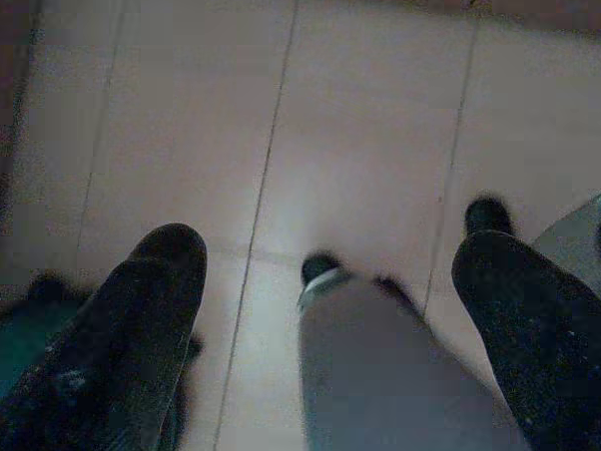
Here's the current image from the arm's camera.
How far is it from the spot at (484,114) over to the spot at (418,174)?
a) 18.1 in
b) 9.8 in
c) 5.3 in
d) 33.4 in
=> c) 5.3 in
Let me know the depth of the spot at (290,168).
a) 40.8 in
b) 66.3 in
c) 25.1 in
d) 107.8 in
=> c) 25.1 in
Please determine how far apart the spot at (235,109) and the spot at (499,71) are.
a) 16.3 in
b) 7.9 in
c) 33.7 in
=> a) 16.3 in
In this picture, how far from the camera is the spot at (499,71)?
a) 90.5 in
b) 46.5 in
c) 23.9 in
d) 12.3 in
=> c) 23.9 in
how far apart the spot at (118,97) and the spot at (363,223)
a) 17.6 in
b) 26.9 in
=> a) 17.6 in
